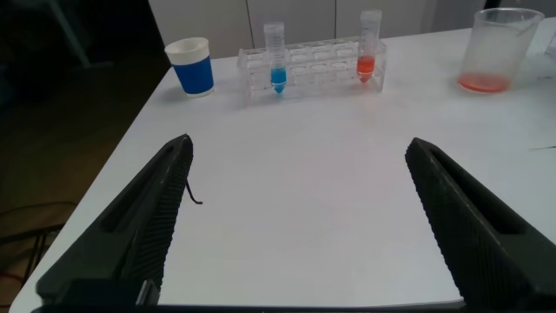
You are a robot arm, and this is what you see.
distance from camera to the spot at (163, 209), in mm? I'd estimate 86 millimetres.
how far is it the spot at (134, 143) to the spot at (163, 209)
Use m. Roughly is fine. Looks like 0.40 metres.
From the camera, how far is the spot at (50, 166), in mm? 1777 millimetres, roughly.
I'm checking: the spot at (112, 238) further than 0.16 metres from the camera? no
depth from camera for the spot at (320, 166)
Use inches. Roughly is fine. Somewhere near 14 inches.
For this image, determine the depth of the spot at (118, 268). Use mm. The camera is 64 millimetres from the spot at (118, 268).
